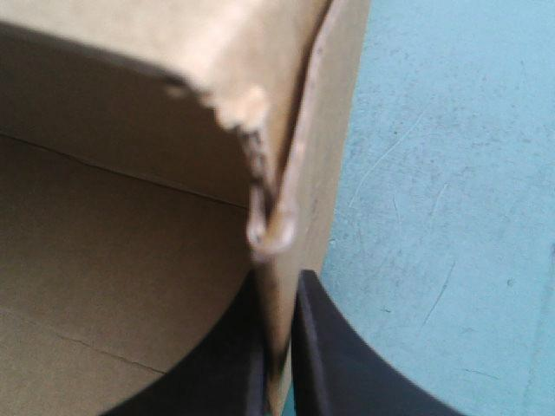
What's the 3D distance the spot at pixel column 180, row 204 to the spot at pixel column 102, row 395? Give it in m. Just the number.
0.102
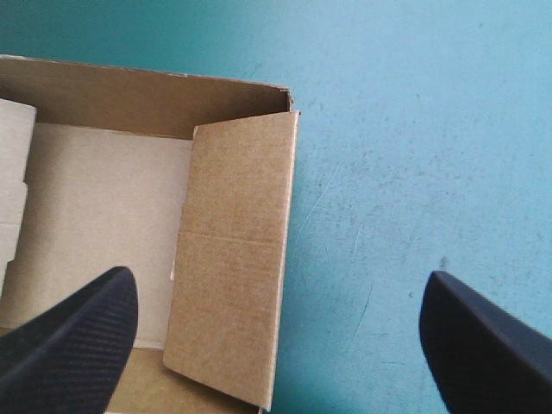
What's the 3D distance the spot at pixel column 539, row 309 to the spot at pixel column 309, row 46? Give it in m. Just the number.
0.293
